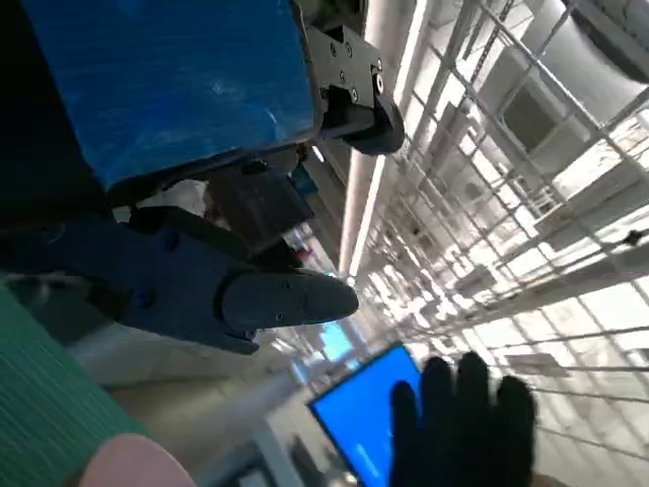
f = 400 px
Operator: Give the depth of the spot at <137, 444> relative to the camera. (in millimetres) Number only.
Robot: 290
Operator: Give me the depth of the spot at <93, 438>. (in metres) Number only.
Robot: 0.424
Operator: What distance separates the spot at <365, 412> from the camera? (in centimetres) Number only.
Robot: 106.4
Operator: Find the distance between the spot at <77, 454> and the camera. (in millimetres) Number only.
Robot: 389
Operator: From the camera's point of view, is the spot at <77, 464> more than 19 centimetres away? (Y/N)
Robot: Y
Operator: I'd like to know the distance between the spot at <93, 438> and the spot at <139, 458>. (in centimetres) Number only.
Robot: 18.1
